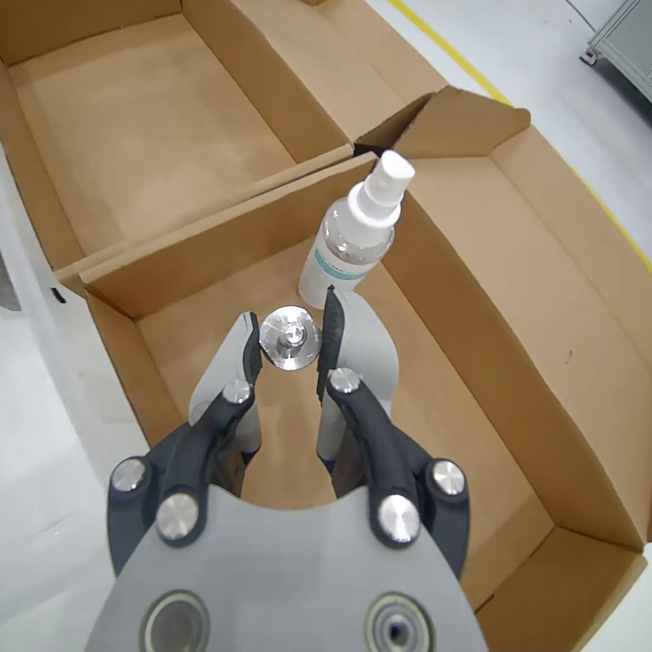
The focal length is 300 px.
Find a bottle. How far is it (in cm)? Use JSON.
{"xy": [357, 229], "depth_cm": 14.4}
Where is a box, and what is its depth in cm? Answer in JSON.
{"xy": [526, 379], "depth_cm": 19.1}
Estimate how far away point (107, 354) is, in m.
0.152
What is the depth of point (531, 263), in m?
0.248
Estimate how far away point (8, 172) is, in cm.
16.1
